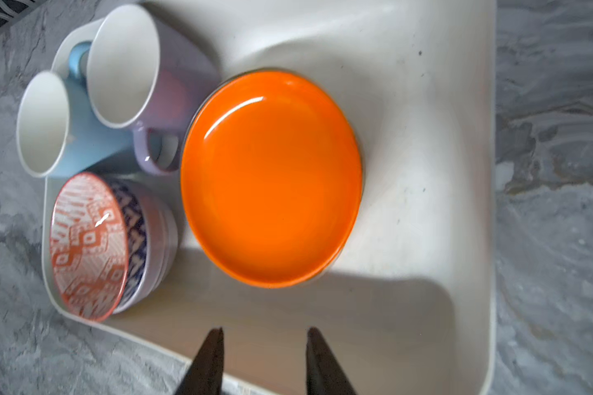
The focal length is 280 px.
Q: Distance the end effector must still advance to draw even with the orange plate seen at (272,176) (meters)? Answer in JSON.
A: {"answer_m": 0.136}
